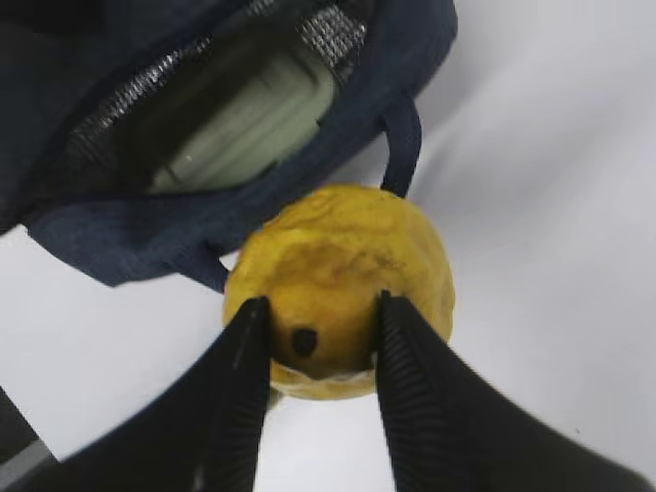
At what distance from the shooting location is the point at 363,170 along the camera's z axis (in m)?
0.366

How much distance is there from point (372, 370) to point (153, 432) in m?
0.066

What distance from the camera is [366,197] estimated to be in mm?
157

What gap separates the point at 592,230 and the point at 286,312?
1.007ft

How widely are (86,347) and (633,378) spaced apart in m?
0.388

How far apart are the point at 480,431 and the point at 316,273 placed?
0.063m

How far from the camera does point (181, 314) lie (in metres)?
0.381

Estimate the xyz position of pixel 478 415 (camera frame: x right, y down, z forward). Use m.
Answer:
(0.021, 0.027, 0.072)

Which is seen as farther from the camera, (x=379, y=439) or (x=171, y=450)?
(x=379, y=439)

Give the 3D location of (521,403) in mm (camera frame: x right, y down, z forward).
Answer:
(128, 118, 340)

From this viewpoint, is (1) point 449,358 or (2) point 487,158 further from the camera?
(2) point 487,158

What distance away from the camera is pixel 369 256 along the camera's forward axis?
0.136m

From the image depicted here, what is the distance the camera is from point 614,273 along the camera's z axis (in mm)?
348

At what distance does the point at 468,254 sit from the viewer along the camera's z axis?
36.3cm

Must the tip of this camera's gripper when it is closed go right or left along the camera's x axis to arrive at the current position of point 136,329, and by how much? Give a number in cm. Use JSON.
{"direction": "left", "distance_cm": 14.5}

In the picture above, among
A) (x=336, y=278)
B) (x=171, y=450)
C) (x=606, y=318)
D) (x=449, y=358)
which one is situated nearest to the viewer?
(x=171, y=450)

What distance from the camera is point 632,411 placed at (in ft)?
1.084

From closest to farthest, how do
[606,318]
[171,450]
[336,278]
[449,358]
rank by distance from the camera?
[171,450]
[449,358]
[336,278]
[606,318]

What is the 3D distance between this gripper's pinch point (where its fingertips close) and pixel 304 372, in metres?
0.010

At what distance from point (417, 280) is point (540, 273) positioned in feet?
0.808

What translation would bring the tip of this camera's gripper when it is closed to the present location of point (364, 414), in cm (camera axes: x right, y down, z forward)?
(2.5, 10.5, 23.0)

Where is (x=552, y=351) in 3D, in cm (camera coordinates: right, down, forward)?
(15.1, 8.4, 34.4)

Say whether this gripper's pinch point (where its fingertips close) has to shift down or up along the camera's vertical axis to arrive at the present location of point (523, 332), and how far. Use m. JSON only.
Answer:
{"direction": "down", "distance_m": 0.047}

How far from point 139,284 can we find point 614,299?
13.47 inches

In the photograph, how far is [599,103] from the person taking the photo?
14.49 inches

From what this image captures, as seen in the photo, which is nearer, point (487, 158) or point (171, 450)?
point (171, 450)

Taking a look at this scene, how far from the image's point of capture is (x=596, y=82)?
0.370 meters
